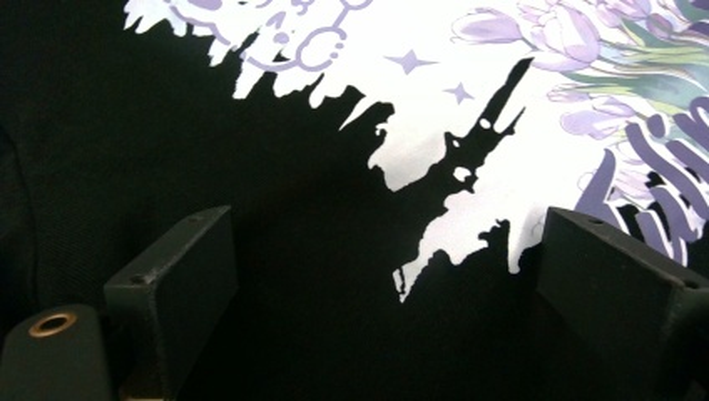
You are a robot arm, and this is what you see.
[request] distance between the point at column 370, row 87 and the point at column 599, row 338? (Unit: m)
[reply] about 0.087 m
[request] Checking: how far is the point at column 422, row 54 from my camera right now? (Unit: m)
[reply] about 0.115 m
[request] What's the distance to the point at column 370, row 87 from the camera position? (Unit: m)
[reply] about 0.112 m
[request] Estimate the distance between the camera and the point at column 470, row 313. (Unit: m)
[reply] about 0.097 m
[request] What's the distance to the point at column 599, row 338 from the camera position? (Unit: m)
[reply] about 0.076 m
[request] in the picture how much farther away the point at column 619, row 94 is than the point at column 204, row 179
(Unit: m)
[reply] about 0.021 m
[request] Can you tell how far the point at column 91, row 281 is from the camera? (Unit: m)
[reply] about 0.098 m
